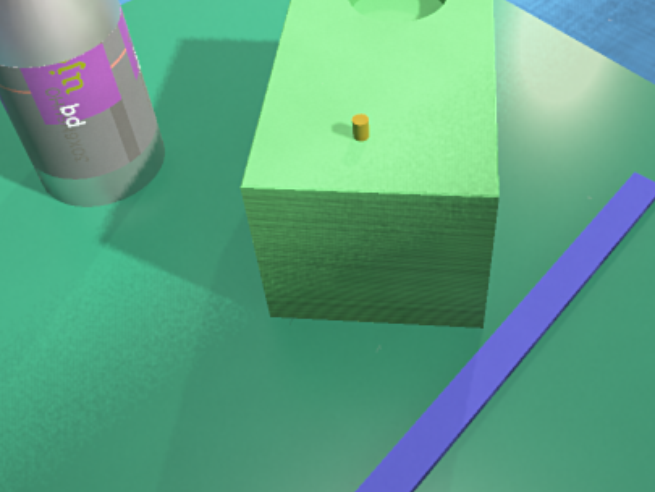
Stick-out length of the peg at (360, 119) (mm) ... 6
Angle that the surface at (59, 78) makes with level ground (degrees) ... 90
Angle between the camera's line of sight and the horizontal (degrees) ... 51
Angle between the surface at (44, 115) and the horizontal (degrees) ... 90
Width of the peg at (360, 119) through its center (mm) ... 5
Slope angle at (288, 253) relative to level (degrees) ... 90
